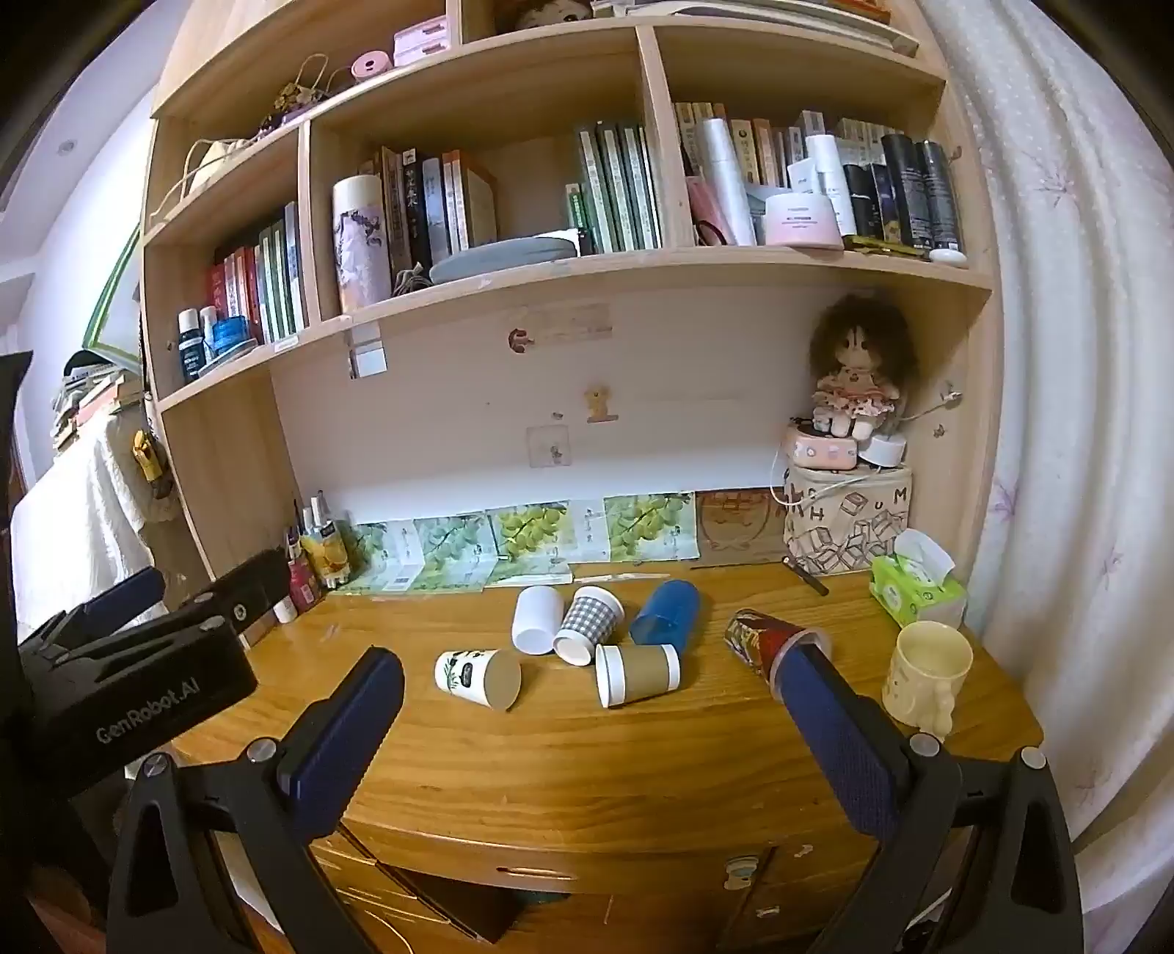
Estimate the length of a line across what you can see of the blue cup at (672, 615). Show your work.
Real span ≈ 6.7 cm
Endpoints: (644, 605), (694, 623)
Apparent span = √((694 - 644)² + (623 - 605)²) = 53 px
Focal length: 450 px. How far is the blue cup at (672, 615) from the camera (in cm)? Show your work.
Distance = focal length · real span / apparent span = 450 · 6.7 / 53 = 56.9 cm
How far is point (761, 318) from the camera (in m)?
0.63
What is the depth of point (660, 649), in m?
0.47
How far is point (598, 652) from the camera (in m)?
0.49
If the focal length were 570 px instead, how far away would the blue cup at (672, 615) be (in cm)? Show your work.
Distance = focal length · real span / apparent span = 570 · 6.7 / 53 = 72.1 cm
